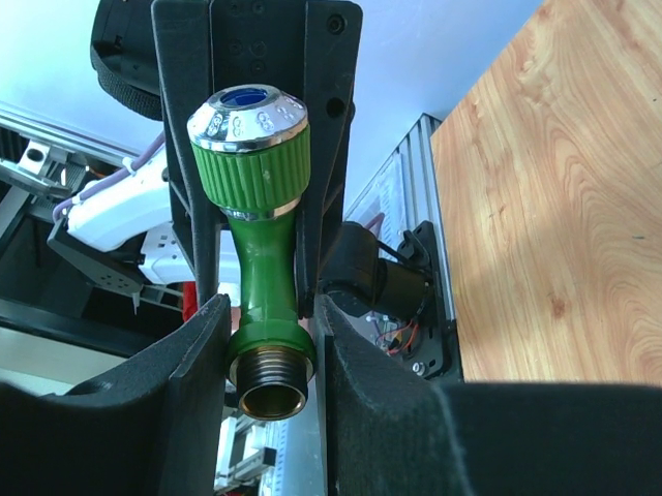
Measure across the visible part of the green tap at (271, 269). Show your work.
True span ≈ 9.7 cm
Edge pixels: (241, 86), (296, 413)
Span in pixels = √((296 − 241)² + (413 − 86)²) = 332 px
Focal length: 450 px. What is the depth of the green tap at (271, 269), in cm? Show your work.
Depth = focal length × true span / span in pixels = 450 × 9.7 / 332 = 13.1 cm
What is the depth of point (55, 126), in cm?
77.9
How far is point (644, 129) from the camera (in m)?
0.321
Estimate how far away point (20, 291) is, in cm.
401.7
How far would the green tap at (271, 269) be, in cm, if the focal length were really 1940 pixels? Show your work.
Depth = focal length × true span / span in pixels = 1940 × 9.7 / 332 = 56.7 cm
